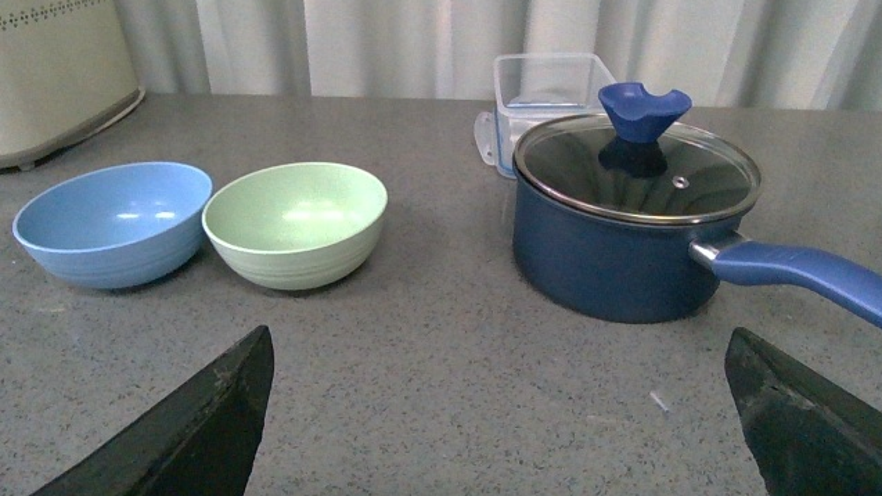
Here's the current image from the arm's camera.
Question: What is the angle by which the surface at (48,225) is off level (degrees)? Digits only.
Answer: 61

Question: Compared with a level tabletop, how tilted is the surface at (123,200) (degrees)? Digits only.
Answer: 57

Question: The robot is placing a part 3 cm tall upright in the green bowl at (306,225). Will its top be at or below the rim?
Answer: Yes.

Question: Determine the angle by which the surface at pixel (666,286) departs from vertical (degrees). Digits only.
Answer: 7

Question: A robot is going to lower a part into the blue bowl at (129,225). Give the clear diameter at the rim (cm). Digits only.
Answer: 13

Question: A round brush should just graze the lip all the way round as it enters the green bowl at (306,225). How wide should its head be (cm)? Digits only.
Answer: 13

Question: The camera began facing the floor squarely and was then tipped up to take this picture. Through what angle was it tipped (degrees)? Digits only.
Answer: 56

